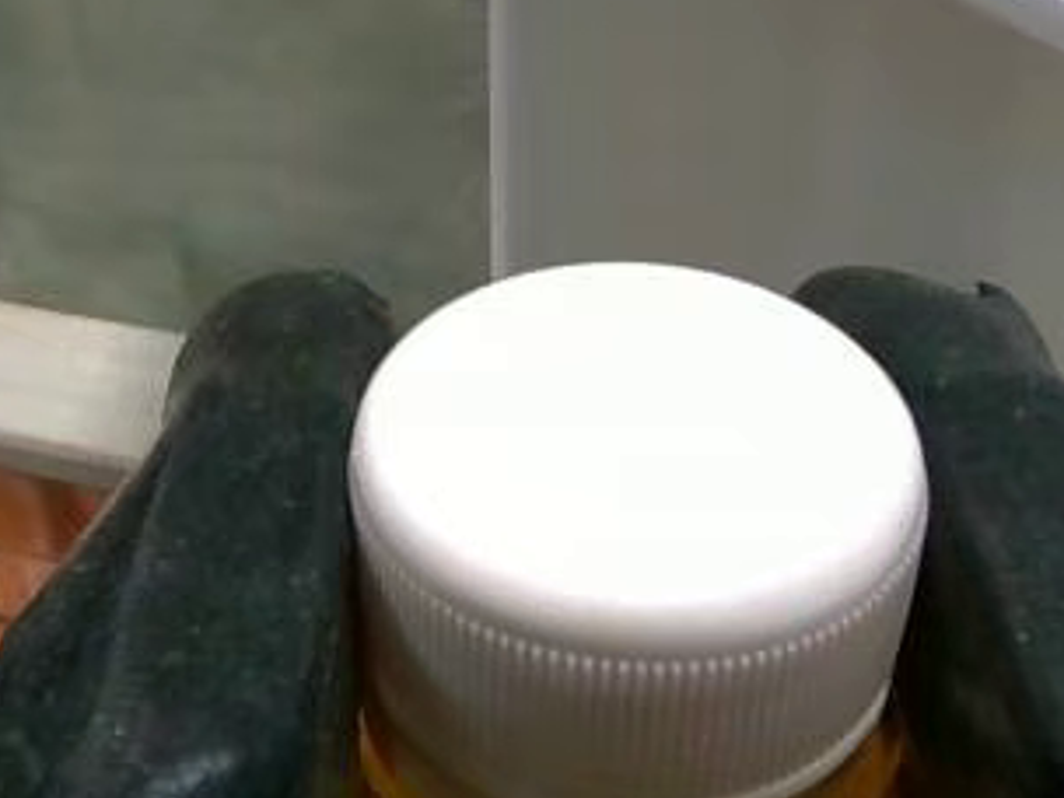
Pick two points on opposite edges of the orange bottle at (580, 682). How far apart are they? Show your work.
True span ~ 2.4 cm
Endpoints: (369, 682), (887, 682)
Span in the image = 887 - 369 = 518 px
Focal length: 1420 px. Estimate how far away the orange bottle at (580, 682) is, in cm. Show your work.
Distance from the camera = focal length * true span / span in the image = 1420 * 2.4 / 518 = 6.6 cm
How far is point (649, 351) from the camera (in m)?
0.073
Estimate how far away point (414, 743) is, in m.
0.067
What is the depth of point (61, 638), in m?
0.061
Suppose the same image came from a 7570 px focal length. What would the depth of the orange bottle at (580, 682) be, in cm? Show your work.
Distance from the camera = focal length * true span / span in the image = 7570 * 2.4 / 518 = 35.1 cm
